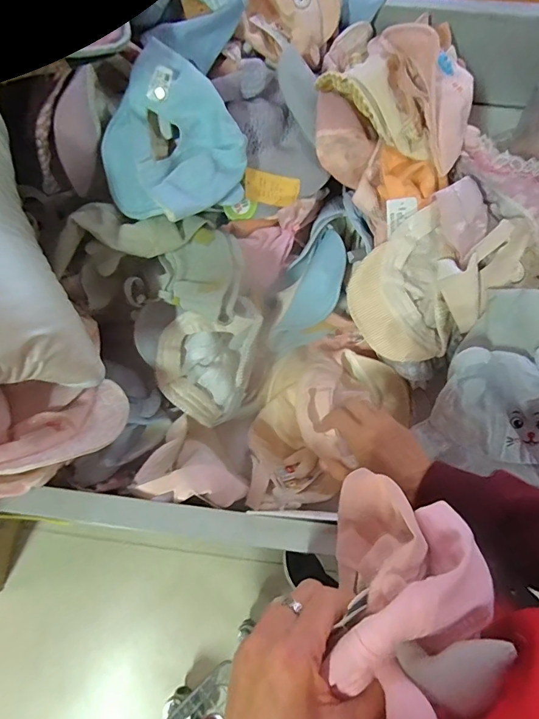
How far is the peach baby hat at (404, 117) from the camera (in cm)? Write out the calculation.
Edges: (383, 30), (382, 243)
Actual span ≈ 25.3 cm
Span in the image = √((383 − 382)² + (243 − 30)²) = 213 px
Focal length ≈ 430 px
Depth = focal length × actual span ÷ span in the image = 430 × 25.3 ÷ 213 = 51.1 cm
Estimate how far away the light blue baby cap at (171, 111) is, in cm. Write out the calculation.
Edges: (152, 37), (152, 217)
Actual span ≈ 19.4 cm
Span in the image = 217 − 37 = 180 px
Depth = focal length × actual span ÷ span in the image = 430 × 19.4 ÷ 180 = 46.3 cm
